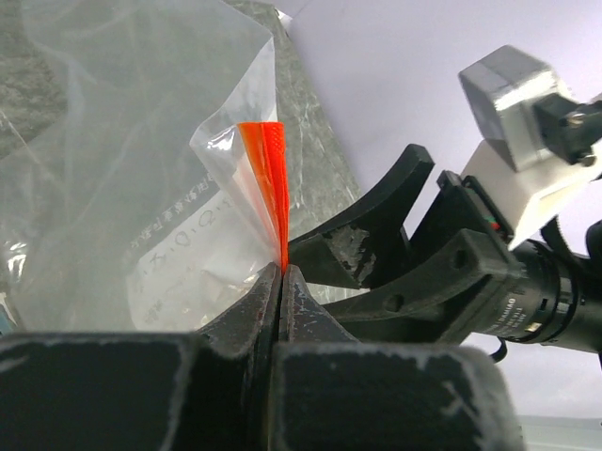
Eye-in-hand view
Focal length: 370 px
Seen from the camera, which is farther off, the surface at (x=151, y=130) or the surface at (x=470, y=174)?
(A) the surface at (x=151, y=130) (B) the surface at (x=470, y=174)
(A) the surface at (x=151, y=130)

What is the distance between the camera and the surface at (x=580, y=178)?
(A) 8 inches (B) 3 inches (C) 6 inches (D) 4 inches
(C) 6 inches

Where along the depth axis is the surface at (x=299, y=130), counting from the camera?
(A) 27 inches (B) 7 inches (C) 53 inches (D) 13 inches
(A) 27 inches

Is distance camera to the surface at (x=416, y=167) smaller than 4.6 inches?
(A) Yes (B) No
(B) No

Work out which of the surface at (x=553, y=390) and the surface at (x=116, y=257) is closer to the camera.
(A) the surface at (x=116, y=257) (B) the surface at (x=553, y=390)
(A) the surface at (x=116, y=257)

